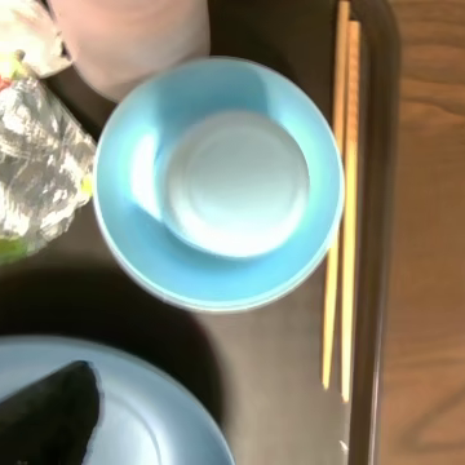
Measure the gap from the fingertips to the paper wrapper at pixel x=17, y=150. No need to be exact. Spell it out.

one hundred ninety-one millimetres

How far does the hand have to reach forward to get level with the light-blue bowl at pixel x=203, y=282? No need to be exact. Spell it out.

one hundred thirteen millimetres

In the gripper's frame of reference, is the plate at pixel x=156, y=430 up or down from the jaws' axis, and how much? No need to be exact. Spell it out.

down: one hundred forty-one millimetres

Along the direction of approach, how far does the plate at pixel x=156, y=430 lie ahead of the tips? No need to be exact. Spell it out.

ninety-nine millimetres

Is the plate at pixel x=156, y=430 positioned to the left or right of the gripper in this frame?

left

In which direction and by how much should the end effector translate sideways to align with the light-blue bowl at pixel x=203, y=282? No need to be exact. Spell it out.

left: forty-five millimetres

